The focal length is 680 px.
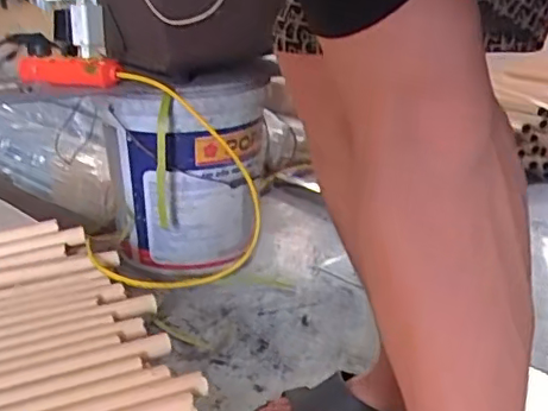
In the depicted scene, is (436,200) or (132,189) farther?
(132,189)

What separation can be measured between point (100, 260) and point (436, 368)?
693 millimetres

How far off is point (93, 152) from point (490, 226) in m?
1.178

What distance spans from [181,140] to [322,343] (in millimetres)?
376

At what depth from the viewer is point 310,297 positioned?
1.097 metres

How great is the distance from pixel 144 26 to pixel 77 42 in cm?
24.0

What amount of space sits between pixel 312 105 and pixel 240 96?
523mm

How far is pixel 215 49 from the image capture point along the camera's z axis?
1.017 metres

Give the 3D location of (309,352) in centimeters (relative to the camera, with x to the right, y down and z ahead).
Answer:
(4.9, 20.5, 94.4)

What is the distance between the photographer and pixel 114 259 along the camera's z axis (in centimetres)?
99.4

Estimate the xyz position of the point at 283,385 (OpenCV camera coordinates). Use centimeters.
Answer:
(1.2, 23.7, 88.6)

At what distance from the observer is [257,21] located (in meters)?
1.077

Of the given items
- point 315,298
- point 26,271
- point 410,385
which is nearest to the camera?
point 410,385

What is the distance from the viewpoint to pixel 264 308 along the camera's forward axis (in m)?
1.064

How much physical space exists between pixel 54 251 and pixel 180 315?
21.9 centimetres

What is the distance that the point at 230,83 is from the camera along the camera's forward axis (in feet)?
3.451

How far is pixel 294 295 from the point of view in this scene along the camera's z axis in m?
1.105

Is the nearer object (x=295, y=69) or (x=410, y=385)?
(x=410, y=385)

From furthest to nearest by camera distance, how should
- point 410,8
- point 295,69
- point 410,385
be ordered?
point 295,69 > point 410,385 > point 410,8

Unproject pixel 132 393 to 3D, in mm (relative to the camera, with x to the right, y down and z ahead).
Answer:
(-150, 200, 701)

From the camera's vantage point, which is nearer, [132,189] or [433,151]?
[433,151]

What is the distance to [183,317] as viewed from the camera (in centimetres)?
103.3

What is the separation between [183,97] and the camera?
94.7 centimetres
